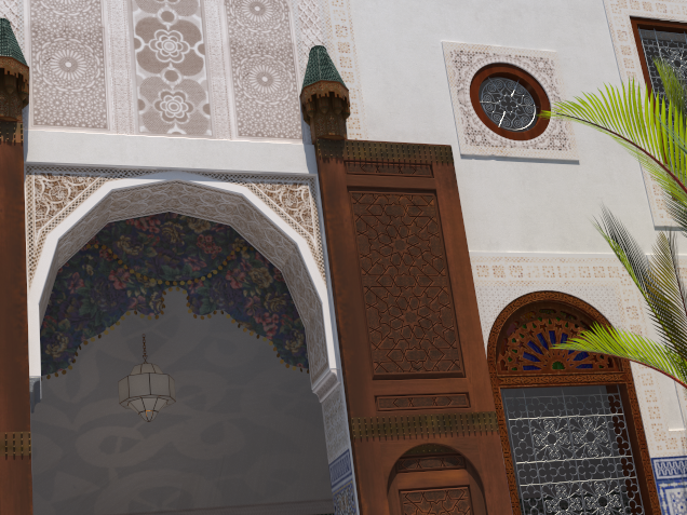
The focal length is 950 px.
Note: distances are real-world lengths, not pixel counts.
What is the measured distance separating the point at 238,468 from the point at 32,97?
8.96 ft

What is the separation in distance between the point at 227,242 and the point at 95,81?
775mm

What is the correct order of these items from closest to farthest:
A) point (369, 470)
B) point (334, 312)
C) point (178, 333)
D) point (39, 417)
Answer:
point (369, 470), point (334, 312), point (39, 417), point (178, 333)

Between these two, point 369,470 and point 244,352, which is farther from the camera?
point 244,352

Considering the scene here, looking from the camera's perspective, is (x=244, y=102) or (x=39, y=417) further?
(x=39, y=417)

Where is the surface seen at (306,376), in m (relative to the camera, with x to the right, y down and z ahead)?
(-0.23, 0.75, 5.91)

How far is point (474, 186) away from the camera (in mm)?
3995

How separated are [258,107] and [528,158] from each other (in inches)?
46.4

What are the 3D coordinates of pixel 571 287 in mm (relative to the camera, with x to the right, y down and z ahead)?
(945, 127, 3917)

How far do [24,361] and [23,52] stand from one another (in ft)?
4.02

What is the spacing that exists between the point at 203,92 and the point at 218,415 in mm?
2443

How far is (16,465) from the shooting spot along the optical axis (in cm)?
294

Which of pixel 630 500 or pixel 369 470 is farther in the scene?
pixel 630 500

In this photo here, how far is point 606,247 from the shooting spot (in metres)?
4.06

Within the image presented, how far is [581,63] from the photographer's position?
14.6ft

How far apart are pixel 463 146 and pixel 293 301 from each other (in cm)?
98

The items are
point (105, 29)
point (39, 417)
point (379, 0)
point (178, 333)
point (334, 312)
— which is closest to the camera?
point (334, 312)

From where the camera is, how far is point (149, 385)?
4577 millimetres

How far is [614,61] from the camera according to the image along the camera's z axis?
4516mm

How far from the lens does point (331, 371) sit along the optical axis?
3.45 metres

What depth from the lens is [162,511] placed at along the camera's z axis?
5306 mm

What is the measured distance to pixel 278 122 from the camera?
383cm

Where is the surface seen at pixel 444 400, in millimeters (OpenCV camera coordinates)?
(375, 528, 3471)
